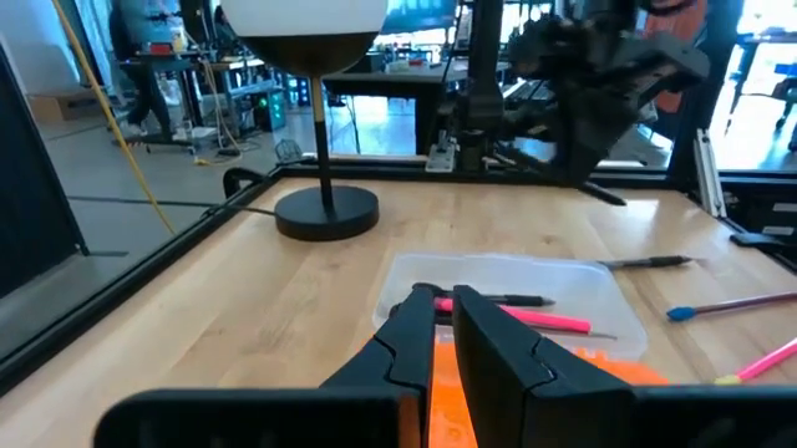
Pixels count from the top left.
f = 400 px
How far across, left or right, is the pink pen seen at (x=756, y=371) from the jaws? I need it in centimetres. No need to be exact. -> right 27 centimetres
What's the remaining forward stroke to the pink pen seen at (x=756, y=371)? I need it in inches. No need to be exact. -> ~7 inches
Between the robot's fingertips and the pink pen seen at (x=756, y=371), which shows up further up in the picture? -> the robot's fingertips
